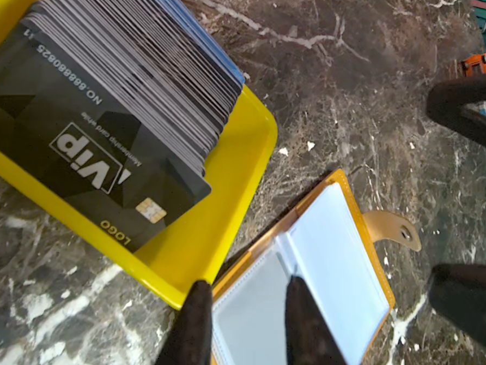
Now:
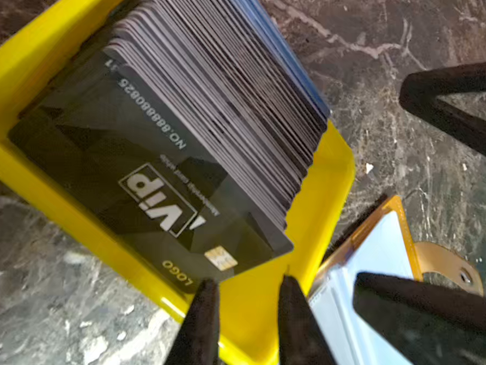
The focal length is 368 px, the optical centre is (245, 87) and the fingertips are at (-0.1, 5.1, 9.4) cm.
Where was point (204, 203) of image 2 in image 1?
[127, 155]
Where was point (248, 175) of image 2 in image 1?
[163, 127]
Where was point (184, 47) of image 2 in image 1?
[96, 21]
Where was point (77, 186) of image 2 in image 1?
[14, 152]
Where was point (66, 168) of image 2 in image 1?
[2, 135]
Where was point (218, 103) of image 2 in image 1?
[131, 66]
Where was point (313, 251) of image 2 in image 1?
[239, 201]
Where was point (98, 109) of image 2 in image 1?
[22, 76]
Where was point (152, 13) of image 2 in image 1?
out of view
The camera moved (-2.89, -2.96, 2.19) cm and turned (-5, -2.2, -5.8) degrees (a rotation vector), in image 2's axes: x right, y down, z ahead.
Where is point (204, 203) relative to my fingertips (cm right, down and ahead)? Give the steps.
Same point in image 1: (127, 155)
Lens distortion: small
Without the rotation = (127, 155) rotated by (5, 2.2, 5.8) degrees = (139, 110)
Shift in y = 110 − 203 = -93 px
Pixels from centre = 110 − 87 = 23 px
Depth = (focal length × move down − pixels from centre × move ahead) ÷ shift = (368 × (-2.96) − 23 × 2.19) ÷ (-93) = (-1089.28 − 50.37) ÷ (-93) = -1139.65 ÷ (-93) = 12.3 cm
Right of the camera ≈ -1.4 cm
Down from the camera ≈ 3.6 cm
Offset = (right, down, depth) − fingertips = (-1.4, 3.6, 12.3) − (-0.1, 5.1, 9.4) = (-1.3, -1.5, 2.9) cm
Would closing now pinch that exact spot? no
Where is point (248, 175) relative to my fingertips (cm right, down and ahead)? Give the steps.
Same point in image 1: (163, 127)
Lens distortion: small
Without the rotation = (163, 127) rotated by (5, 2.2, 5.8) degrees = (176, 87)
Shift in y = 87 − 175 = -88 px
Pixels from centre = 87 − 87 = 0 px
Depth = (focal length × move down − pixels from centre × move ahead) ÷ shift = (368 × (-2.96) − 0 × 2.19) ÷ (-88) = (-1089.28 − 0) ÷ (-88) = -1089.28 ÷ (-88) = 12.4 cm
Right of the camera ≈ 0.1 cm
Down from the camera ≈ 2.8 cm
Offset = (right, down, depth) − fingertips = (0.1, 2.8, 12.4) − (-0.1, 5.1, 9.4) = (0.2, -2.3, 3.0) cm
Would closing now pinch that exact spot? no
